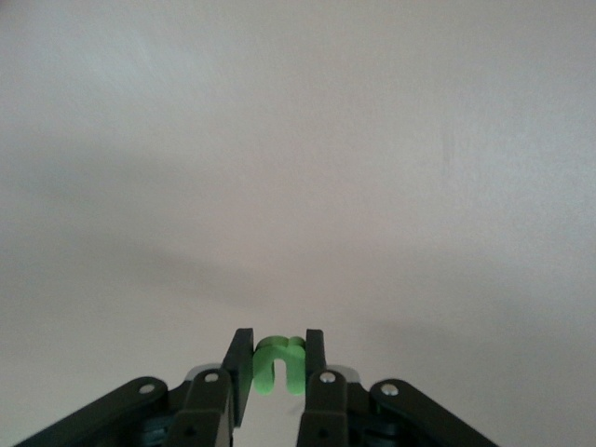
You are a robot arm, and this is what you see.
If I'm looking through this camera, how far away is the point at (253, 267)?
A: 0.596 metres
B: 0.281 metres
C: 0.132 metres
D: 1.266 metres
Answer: B: 0.281 metres
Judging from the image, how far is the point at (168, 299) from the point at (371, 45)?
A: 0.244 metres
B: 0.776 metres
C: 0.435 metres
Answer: A: 0.244 metres
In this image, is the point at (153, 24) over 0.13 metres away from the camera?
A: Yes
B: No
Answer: A: Yes
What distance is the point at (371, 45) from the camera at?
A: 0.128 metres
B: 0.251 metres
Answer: B: 0.251 metres
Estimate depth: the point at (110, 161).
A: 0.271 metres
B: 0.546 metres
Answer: A: 0.271 metres
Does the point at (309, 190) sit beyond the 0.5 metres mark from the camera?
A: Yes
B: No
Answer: B: No
